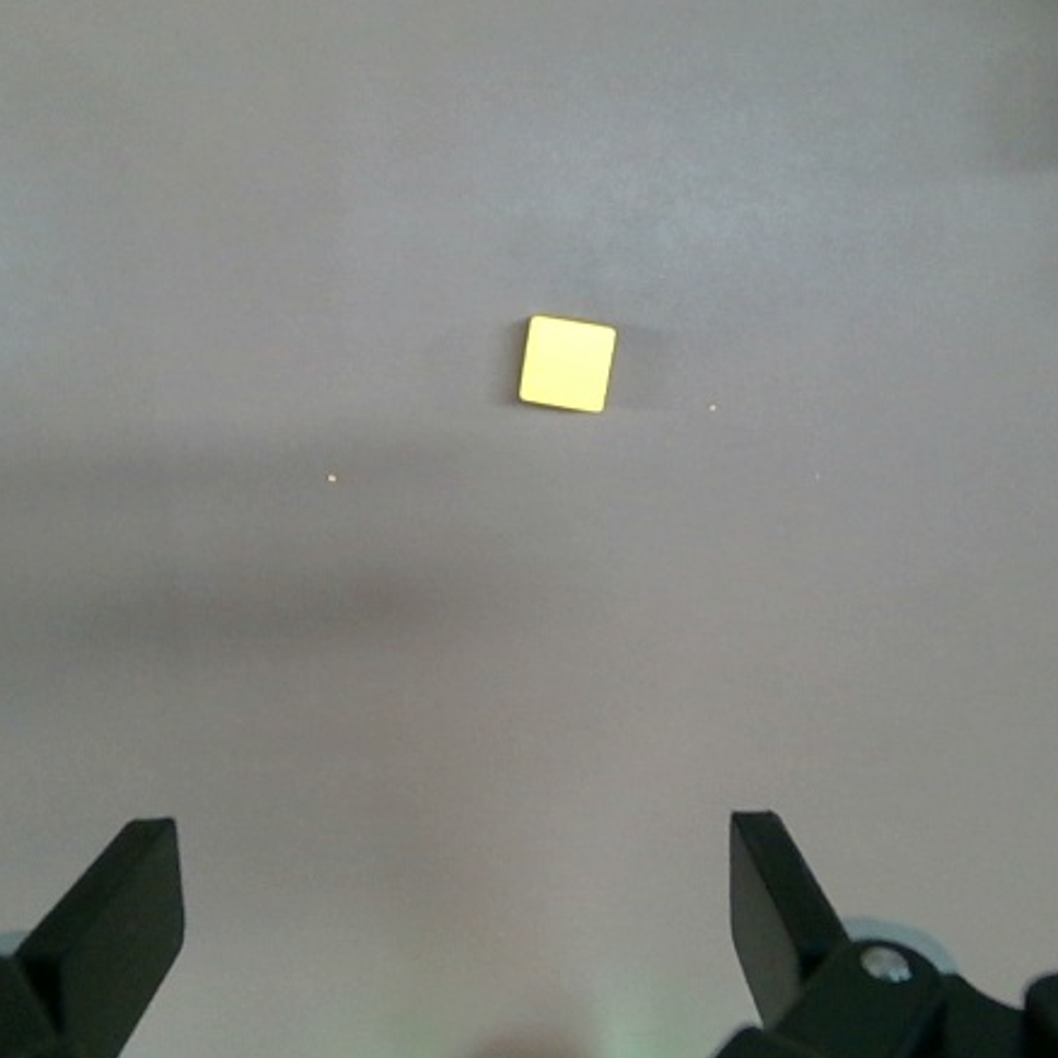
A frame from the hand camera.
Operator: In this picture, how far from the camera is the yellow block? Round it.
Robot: 22 inches
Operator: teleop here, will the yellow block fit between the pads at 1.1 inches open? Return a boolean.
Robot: False
